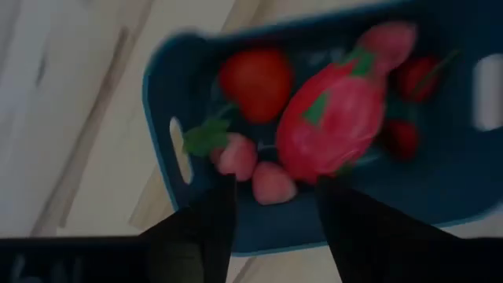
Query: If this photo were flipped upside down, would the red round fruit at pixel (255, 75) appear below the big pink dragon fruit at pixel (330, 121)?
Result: Yes
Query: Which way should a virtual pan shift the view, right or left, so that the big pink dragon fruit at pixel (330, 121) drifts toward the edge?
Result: Left
